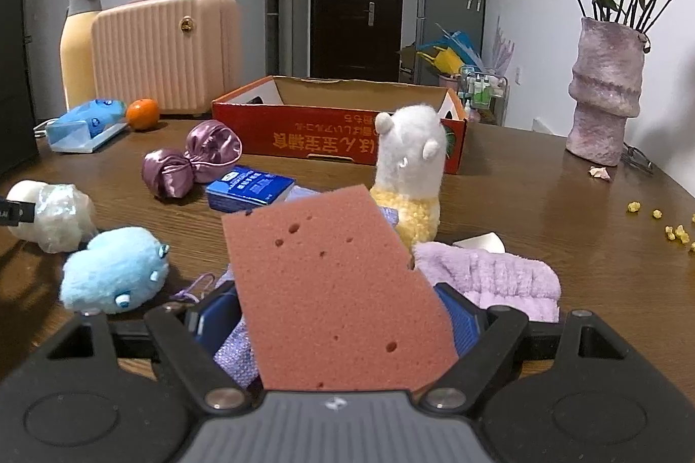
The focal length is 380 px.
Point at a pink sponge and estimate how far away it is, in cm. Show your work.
Pixel: (337, 290)
Opposite edges: (244, 321), (425, 279)
Span in the image = sqrt((425 - 244)^2 + (321 - 279)^2) = 186 px
True span ≈ 6.3 cm
Distance from the camera = focal length * true span / span in the image = 380 * 6.3 / 186 = 12.9 cm
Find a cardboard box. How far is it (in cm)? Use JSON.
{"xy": [337, 138], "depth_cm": 46.4}
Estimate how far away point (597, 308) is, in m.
0.24
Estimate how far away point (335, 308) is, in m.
0.12
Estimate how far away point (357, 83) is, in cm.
64.6
